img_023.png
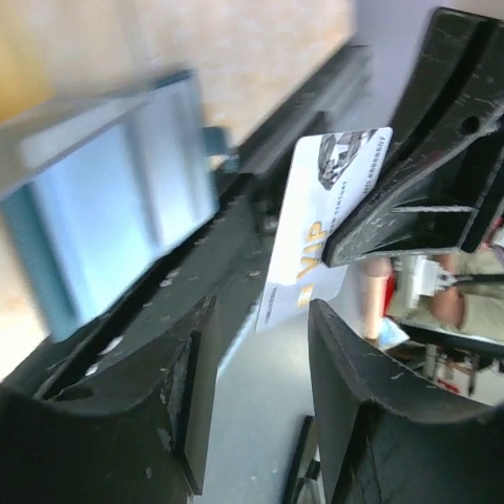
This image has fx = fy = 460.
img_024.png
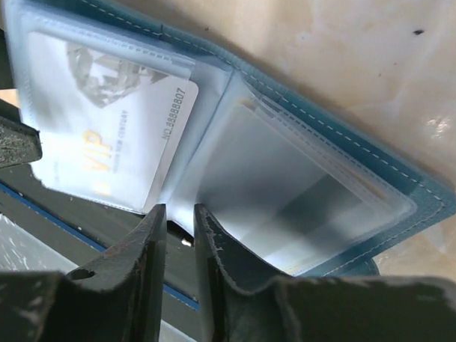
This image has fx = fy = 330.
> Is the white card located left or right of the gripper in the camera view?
Left
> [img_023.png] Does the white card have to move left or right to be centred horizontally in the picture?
Left
